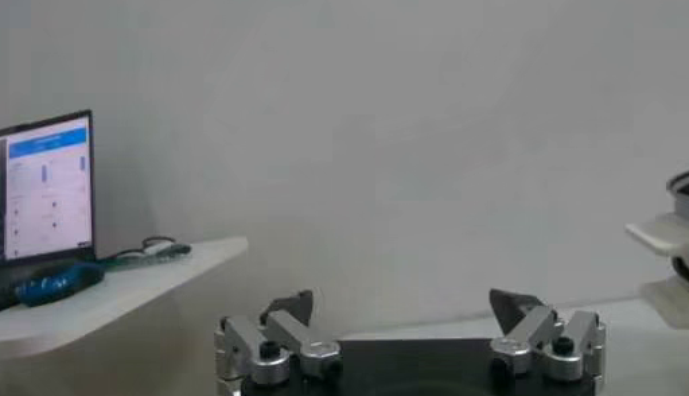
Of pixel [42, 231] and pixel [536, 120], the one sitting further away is pixel [42, 231].
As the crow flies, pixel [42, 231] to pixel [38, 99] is 27.2cm.
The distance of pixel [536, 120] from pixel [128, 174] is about 71.2cm.
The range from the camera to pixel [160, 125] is 80.6cm.
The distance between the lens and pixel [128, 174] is 83.5cm.
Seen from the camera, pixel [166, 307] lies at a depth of 85.4cm.
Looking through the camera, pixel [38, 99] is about 85.9cm away.
